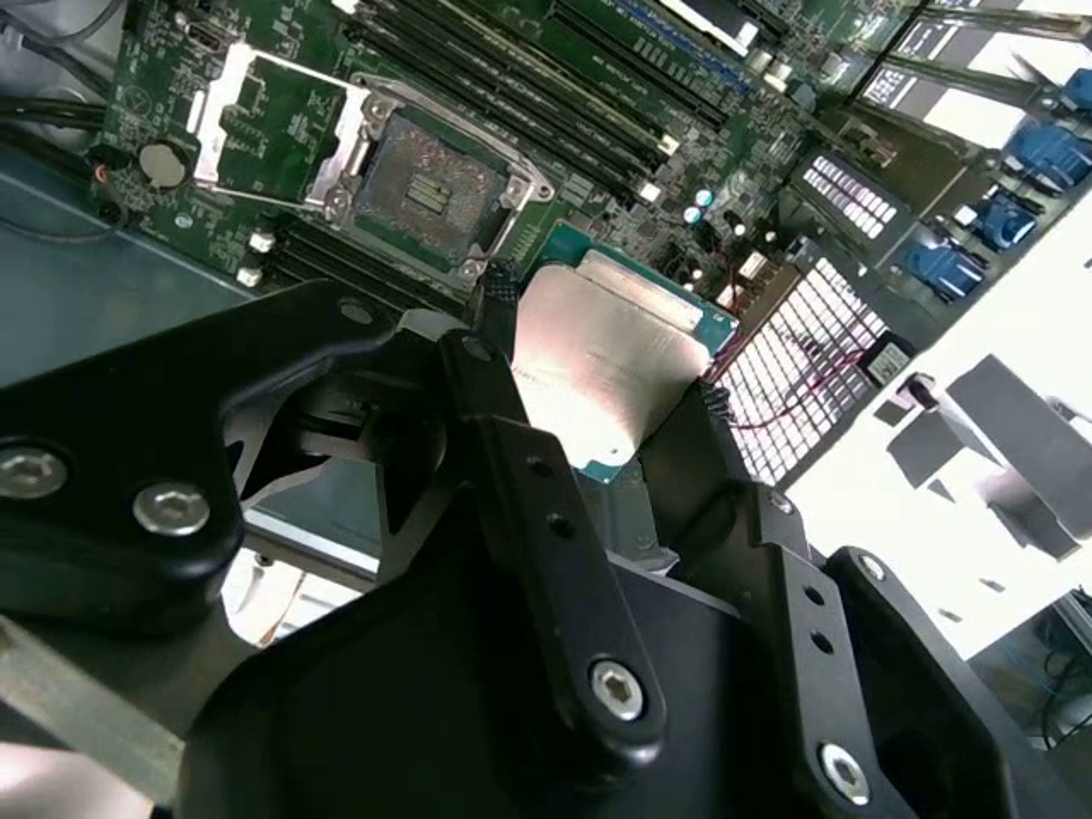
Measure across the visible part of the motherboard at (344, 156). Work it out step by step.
True size ≈ 32.4 cm
Endpoints: (96, 156), (801, 156)
Apparent size = 801 - 96 = 705 px
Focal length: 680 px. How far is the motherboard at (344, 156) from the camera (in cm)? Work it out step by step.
Distance from the camera = focal length × true size / apparent size = 680 × 32.4 / 705 = 31.3 cm
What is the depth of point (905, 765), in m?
0.088
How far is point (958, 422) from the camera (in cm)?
39.9
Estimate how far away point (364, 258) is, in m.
0.338
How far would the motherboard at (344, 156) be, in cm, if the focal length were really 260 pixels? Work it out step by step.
Distance from the camera = focal length × true size / apparent size = 260 × 32.4 / 705 = 11.9 cm
